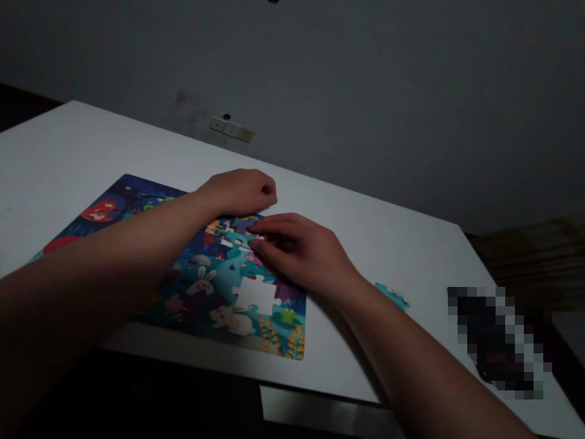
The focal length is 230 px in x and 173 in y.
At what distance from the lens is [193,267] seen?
0.252m

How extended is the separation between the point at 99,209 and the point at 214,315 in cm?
21.8

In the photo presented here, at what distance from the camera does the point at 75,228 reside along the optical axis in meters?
0.205

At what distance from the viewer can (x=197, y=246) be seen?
0.896 feet

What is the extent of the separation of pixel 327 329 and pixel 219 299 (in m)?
0.141

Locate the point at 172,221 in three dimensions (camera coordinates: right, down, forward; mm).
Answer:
(-119, 2, 210)

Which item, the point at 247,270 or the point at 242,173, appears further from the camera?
the point at 242,173

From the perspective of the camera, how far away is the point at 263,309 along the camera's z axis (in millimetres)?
267

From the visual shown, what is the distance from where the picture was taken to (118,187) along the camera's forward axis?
0.269 metres

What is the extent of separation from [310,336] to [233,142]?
129.4 cm

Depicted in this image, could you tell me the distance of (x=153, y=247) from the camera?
0.607 feet

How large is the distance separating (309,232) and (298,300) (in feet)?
0.385

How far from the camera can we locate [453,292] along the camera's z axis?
0.520m

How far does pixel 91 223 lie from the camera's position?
8.63 inches

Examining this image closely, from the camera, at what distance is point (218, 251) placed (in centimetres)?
28.4

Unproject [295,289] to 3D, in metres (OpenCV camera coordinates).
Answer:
(0.003, 0.119, 0.307)

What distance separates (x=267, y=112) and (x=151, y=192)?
112.2 cm

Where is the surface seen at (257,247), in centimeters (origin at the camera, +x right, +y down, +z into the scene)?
(-4.5, 4.9, 30.1)

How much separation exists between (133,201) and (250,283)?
21.1 centimetres

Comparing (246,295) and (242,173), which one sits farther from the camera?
(242,173)
